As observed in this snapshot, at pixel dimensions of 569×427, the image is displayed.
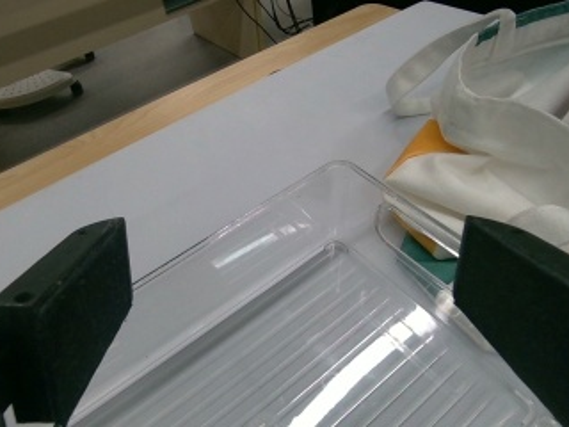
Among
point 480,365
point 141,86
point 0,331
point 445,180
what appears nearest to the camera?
point 0,331

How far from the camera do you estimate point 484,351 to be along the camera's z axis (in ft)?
0.748

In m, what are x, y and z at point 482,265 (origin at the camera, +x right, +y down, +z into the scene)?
(0.044, 0.012, 0.091)

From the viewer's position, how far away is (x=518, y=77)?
0.352 metres

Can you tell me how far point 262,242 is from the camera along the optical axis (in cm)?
29.3

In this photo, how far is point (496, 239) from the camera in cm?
8.6

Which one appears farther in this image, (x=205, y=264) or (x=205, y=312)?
(x=205, y=264)

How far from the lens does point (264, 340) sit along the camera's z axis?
0.240 m

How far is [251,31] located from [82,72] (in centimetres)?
87.1

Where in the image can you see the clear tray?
(335, 354)

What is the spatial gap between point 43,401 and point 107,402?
7.44 inches

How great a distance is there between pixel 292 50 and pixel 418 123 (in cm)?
24.5

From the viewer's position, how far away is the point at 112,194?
0.341m

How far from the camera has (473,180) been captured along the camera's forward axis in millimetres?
251

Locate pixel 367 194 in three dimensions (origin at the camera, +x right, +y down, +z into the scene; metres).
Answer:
(0.049, -0.011, 0.237)

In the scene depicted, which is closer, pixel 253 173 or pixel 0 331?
pixel 0 331

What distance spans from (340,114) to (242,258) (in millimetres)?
195

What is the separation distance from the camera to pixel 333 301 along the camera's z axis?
25.5 centimetres
